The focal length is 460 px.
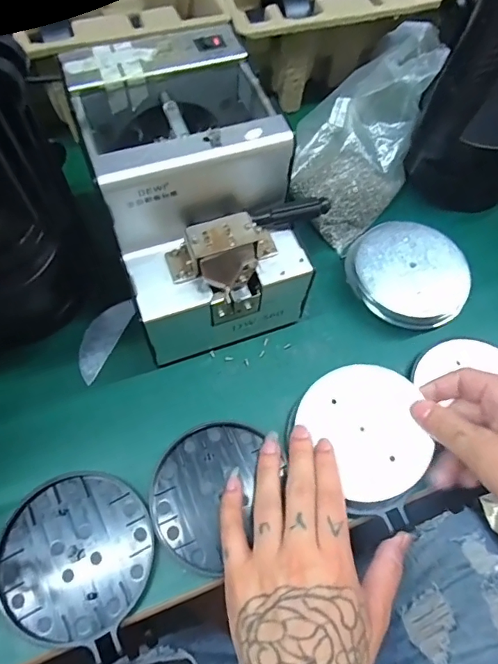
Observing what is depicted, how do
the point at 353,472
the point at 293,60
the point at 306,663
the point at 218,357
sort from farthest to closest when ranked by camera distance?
the point at 293,60 → the point at 218,357 → the point at 353,472 → the point at 306,663

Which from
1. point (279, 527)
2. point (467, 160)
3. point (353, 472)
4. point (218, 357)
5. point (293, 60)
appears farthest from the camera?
point (293, 60)

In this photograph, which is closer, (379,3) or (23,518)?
(23,518)

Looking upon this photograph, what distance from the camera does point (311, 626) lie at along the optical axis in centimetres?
25.6

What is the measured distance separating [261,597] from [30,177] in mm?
266

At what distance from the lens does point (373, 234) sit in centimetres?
40.3

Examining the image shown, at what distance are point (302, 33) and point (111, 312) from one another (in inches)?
12.43

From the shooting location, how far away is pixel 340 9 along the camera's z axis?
0.43 metres

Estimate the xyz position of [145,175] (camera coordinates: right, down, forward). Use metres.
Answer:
(-0.060, -0.092, 0.270)

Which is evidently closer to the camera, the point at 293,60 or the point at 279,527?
the point at 279,527

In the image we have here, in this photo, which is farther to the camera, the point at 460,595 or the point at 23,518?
the point at 460,595

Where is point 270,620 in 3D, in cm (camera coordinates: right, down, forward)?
(1.2, 16.4, 26.2)

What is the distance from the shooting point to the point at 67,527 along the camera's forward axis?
310 mm

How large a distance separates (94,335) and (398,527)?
0.885ft

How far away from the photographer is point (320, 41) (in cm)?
45.7

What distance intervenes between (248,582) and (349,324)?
213 mm

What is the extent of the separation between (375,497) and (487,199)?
0.32m

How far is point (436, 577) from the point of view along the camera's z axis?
445mm

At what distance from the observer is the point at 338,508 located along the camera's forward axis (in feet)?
0.96

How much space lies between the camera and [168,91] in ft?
1.06

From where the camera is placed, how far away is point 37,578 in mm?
298

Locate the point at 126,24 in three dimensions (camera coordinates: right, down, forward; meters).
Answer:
(-0.110, -0.275, 0.413)

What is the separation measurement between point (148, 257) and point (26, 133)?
0.11 metres
